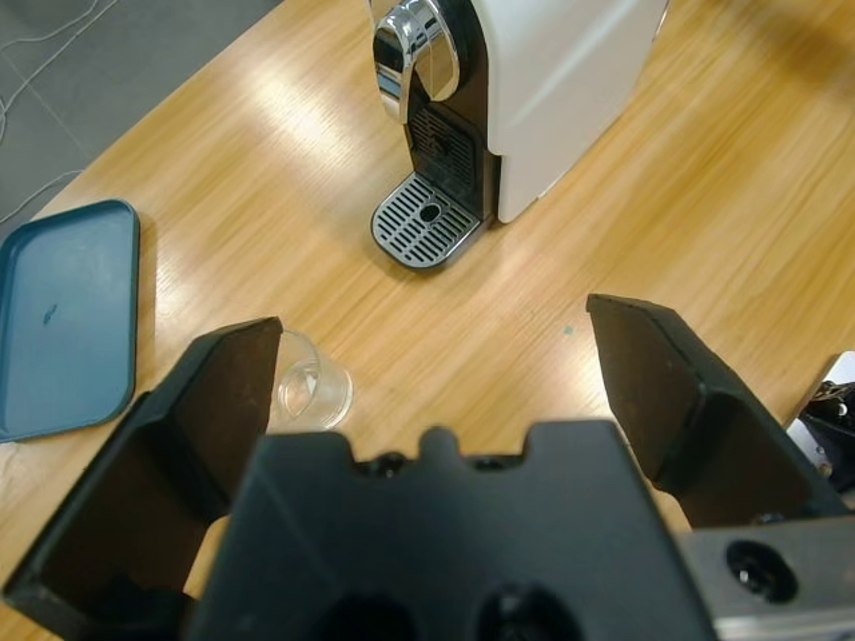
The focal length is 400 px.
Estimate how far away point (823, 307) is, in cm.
32.0
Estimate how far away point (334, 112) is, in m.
0.43
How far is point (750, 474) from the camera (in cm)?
6.8
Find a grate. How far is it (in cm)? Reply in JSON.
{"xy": [420, 226], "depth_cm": 35.4}
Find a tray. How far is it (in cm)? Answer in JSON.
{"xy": [70, 266], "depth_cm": 41.2}
